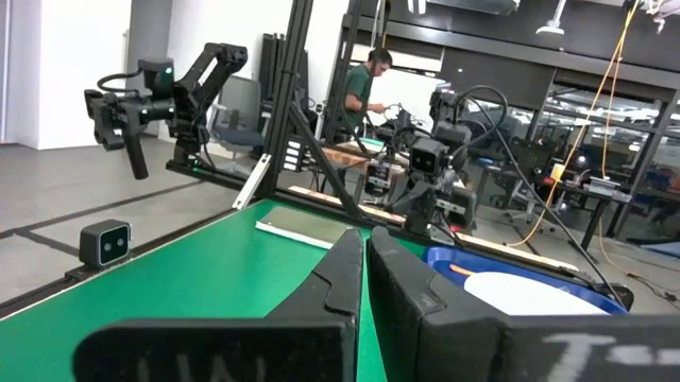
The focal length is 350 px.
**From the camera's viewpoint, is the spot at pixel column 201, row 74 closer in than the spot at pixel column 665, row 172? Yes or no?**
yes

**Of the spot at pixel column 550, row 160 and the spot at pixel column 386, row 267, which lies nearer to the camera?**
the spot at pixel column 386, row 267

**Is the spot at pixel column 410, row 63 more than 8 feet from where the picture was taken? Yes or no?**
yes

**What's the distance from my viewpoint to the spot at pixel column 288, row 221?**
2.3 feet

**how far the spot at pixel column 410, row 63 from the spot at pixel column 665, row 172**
10.2 feet

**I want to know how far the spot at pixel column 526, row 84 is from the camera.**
13.3 feet

